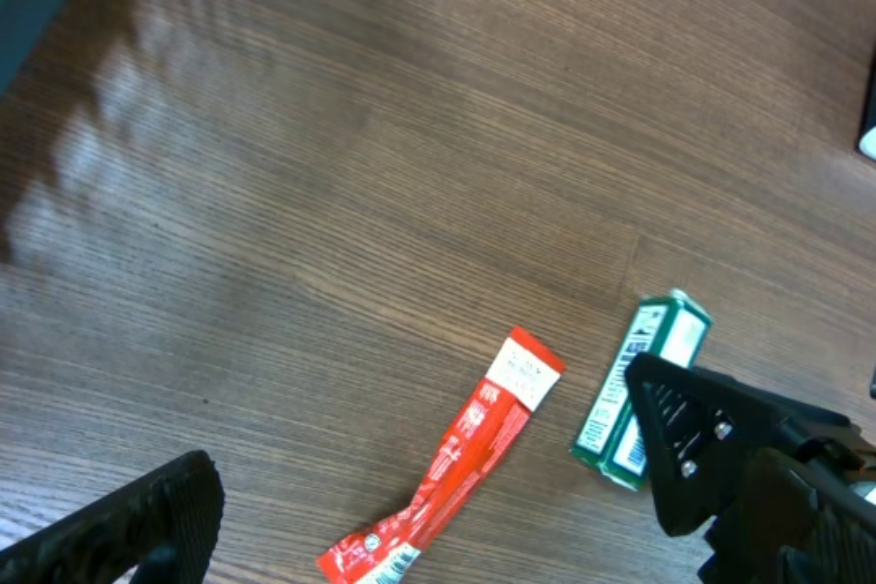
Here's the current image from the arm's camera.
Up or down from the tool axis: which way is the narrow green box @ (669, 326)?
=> To aim directly at the narrow green box @ (669, 326), the end effector must shift, in its own frame, down.
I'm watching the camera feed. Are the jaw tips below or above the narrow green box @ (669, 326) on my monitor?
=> In the shot, the jaw tips are below the narrow green box @ (669, 326).
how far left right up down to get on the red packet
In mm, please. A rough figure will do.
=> Move the gripper 51 millimeters to the left and 140 millimeters down.
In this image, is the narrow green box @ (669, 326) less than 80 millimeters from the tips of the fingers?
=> No.
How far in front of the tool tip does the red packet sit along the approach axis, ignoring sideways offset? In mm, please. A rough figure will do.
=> Looks like 90 millimeters.
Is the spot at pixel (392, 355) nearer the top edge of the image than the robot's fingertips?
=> Yes.
